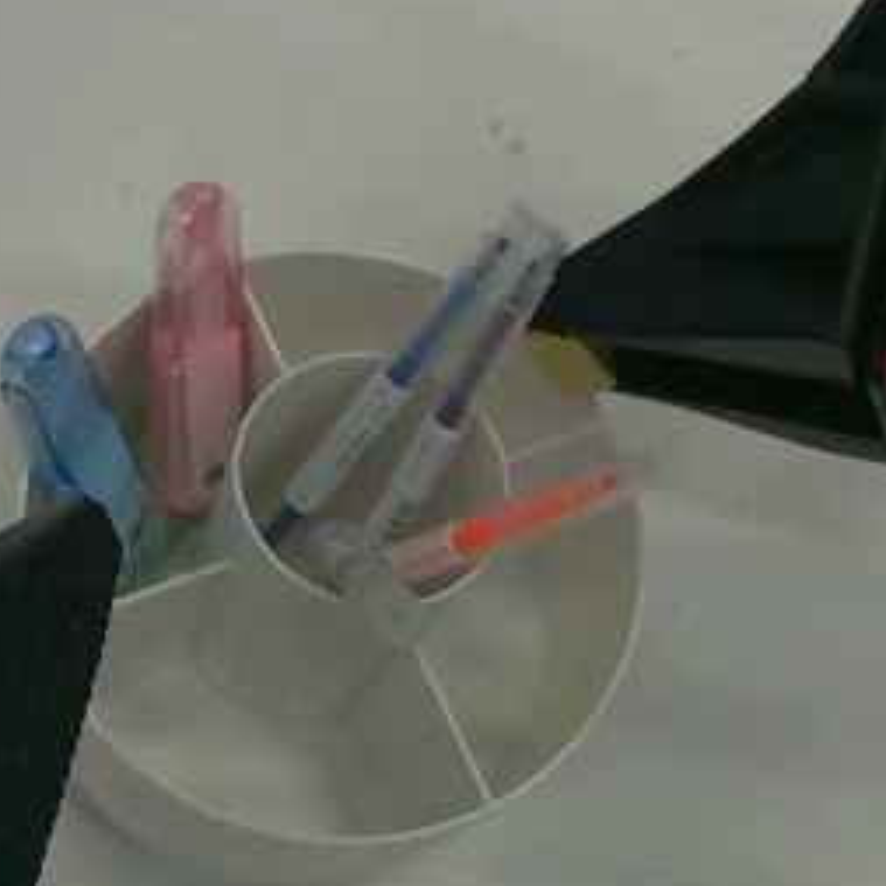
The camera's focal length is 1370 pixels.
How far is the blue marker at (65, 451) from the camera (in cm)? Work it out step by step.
Actual span ≈ 2.3 cm
Opposite edges: (24, 468), (122, 429)
Span in pixels = √((122 - 24)² + (468 - 429)²) = 105 px
Distance from the camera = focal length × actual span / span in pixels = 1370 × 2.3 / 105 = 30.0 cm
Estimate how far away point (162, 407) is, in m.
0.332
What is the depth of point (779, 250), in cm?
29.3
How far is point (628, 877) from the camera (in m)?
0.399
